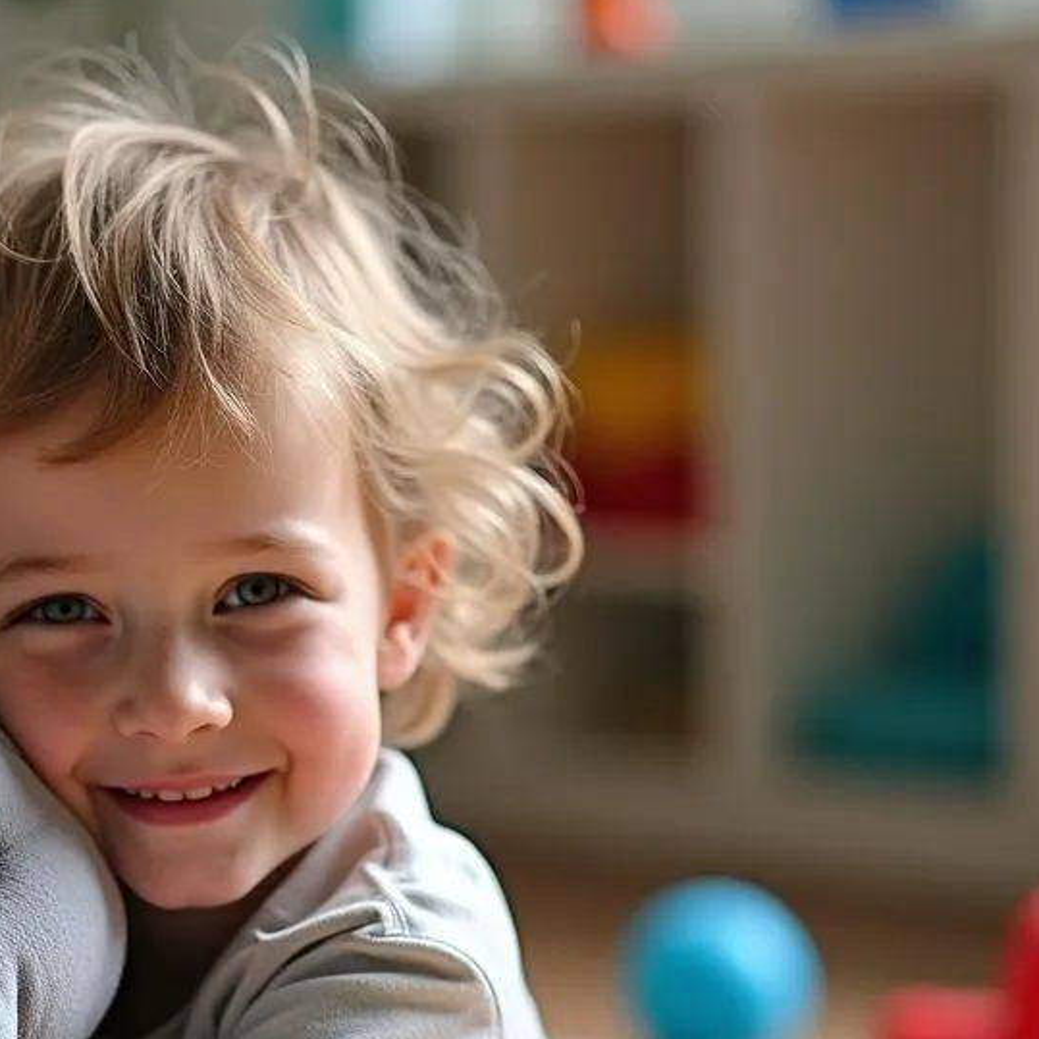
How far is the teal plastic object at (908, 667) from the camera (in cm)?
306.1
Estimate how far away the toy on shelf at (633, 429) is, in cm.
322.5
